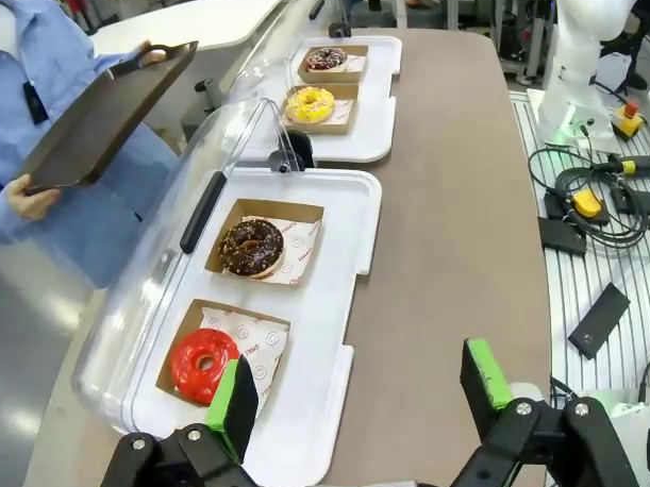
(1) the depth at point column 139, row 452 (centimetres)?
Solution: 8.0 centimetres.
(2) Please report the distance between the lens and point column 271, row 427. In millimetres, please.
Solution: 406 millimetres.
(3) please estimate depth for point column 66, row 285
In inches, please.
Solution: 66.3 inches.
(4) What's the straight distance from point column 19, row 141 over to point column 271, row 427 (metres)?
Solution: 0.630 metres.
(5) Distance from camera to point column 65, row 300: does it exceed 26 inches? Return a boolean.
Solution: True
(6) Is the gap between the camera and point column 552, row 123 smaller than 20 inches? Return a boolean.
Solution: False
